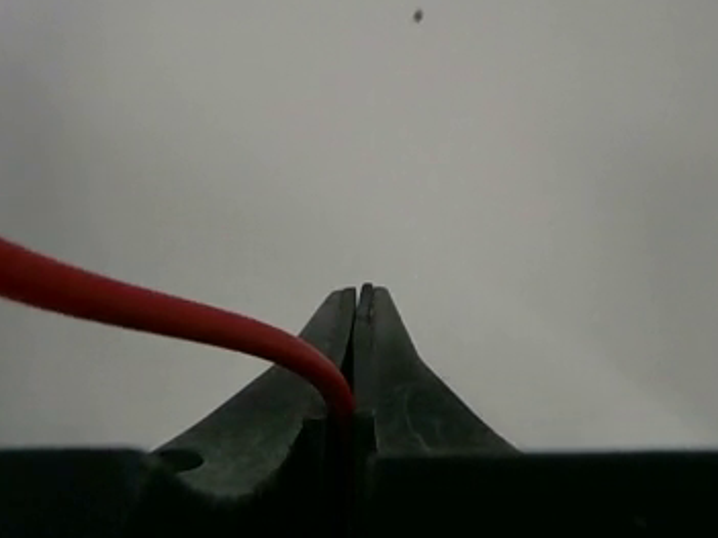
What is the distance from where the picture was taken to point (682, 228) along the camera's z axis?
23.3cm

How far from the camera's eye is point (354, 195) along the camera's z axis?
308 mm

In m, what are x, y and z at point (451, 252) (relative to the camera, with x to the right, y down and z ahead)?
(0.032, -0.006, 0.278)

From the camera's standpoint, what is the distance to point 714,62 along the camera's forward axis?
0.775 feet

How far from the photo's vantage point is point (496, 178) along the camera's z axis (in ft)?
0.895

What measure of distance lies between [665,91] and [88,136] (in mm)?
292

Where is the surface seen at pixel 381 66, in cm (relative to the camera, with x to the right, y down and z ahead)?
(0.9, -8.0, 31.3)

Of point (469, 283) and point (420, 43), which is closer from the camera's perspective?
point (469, 283)

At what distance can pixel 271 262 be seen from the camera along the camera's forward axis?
326mm

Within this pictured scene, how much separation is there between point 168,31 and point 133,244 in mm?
109

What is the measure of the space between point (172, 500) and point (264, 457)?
0.128 ft

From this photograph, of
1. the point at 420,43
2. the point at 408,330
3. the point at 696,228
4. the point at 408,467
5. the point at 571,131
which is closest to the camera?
the point at 408,467

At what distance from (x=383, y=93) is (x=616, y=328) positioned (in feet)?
0.426

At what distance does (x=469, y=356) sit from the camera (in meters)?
0.266

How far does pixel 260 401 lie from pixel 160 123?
31.4cm

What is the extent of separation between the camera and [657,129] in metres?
0.243

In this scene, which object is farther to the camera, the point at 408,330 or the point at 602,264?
the point at 408,330

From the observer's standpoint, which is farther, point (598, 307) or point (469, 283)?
point (469, 283)

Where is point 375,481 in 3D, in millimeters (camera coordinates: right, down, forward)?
(1, 9, 34)

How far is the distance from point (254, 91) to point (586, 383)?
0.638 feet

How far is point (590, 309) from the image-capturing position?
0.804ft

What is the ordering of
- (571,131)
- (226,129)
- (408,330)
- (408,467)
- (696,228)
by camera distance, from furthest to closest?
(226,129) > (408,330) > (571,131) > (696,228) > (408,467)

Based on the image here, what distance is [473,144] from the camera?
0.281m
